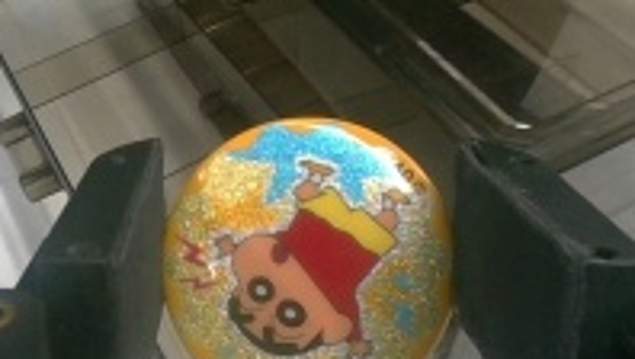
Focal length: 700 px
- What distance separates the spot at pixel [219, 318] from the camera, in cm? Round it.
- roughly 9 centimetres
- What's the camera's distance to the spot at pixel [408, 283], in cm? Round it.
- roughly 9 centimetres
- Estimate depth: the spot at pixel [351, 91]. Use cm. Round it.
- roughly 17 centimetres
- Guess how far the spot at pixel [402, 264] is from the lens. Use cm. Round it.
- roughly 9 centimetres
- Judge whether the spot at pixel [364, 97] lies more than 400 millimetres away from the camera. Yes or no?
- no
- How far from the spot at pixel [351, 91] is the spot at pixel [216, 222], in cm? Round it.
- roughly 9 centimetres
